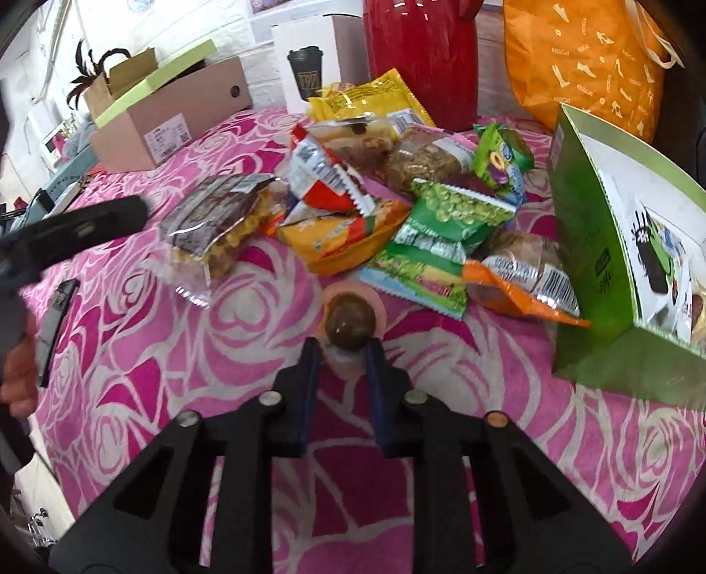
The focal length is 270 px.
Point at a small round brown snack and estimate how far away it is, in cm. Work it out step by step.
Location: (351, 317)
Edges: (344, 349), (358, 296)
Size in pixels = sqrt((358 - 344)^2 + (349 - 296)^2) = 55 px
True size: about 2.5 cm
Distance = focal length * true size / size in pixels = 270 * 2.5 / 55 = 12.3 cm
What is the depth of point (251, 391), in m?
0.12
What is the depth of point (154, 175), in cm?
31.1
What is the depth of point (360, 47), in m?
0.28
